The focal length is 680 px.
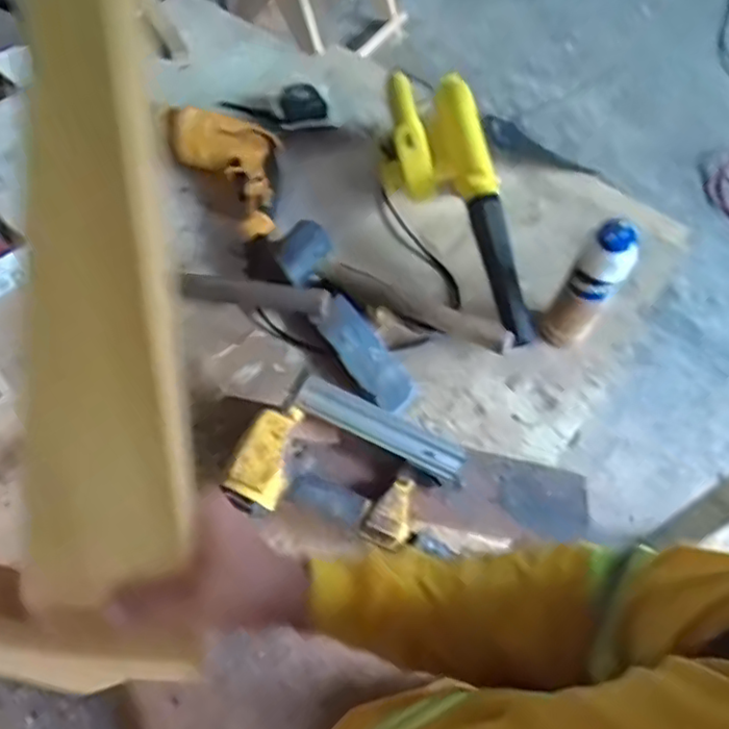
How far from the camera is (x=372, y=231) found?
0.983 meters

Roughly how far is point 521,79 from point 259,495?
1.929m

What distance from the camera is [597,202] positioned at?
1.016 meters

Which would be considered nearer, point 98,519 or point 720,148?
point 98,519

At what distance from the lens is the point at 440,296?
0.934m

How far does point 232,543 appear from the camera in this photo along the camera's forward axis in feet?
1.320

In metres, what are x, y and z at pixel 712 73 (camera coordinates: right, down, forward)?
(1.227, -1.025, 2.384)

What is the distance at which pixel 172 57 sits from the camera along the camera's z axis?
3.568ft

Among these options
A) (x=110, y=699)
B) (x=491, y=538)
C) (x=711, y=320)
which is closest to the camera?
(x=110, y=699)

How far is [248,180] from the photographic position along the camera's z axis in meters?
0.947

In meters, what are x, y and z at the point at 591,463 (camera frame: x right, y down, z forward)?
(0.549, 0.241, 1.640)

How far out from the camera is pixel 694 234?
2106 mm

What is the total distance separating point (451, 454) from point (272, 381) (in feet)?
0.786

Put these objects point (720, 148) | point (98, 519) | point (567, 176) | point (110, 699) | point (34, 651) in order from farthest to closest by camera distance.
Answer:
point (720, 148), point (567, 176), point (110, 699), point (34, 651), point (98, 519)

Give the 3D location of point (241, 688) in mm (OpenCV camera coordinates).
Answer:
(-120, 315, 658)

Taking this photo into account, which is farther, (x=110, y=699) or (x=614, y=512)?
(x=614, y=512)

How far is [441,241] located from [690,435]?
104.9 centimetres

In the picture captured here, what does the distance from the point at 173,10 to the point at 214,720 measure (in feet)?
3.558

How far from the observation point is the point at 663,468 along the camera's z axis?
5.402 ft

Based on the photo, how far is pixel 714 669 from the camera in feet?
0.836

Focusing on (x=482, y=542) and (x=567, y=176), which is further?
(x=567, y=176)

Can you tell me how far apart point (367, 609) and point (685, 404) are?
1558 millimetres

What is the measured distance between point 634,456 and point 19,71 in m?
1.843
